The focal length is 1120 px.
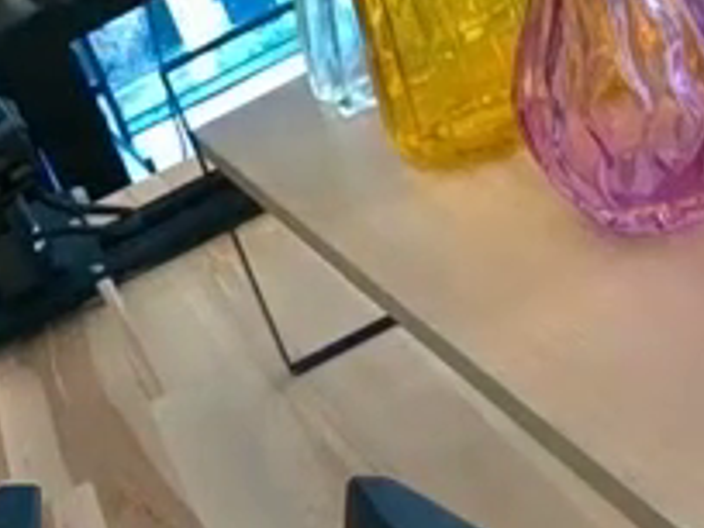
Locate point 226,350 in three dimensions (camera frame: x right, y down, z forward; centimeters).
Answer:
(-7.5, 5.0, 65.4)

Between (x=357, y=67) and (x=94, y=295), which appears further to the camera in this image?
(x=94, y=295)

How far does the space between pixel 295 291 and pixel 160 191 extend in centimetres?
25.5

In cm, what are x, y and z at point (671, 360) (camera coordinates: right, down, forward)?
(6.9, 2.2, 27.4)

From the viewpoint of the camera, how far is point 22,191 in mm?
750

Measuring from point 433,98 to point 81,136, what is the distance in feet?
2.720

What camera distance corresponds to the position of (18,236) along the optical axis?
0.757 m

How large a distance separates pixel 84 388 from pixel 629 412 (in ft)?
1.532

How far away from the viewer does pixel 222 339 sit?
666 mm

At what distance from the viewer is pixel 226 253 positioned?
0.770 m

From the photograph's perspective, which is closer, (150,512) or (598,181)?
(598,181)

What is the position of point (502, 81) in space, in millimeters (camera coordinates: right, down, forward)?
(46, -59, 389)

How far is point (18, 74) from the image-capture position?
1.122 metres

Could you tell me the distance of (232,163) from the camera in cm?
48.7

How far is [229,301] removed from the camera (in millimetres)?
705

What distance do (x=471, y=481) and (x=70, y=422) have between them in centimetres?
25.8

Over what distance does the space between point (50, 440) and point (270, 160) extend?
0.255 meters

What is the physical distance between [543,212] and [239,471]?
247 mm

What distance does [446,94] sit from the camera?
392mm

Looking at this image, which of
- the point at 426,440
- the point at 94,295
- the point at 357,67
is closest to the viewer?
the point at 357,67

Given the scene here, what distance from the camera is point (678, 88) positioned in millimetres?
303

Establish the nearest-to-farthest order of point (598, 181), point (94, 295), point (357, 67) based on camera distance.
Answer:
point (598, 181) → point (357, 67) → point (94, 295)
